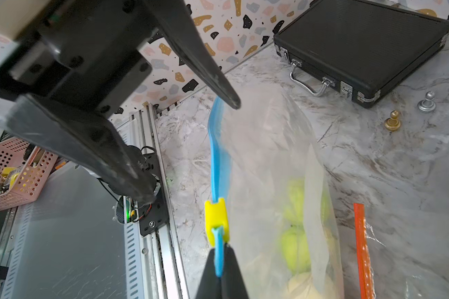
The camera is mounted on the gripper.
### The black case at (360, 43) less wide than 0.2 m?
no

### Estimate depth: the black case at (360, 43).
484 mm

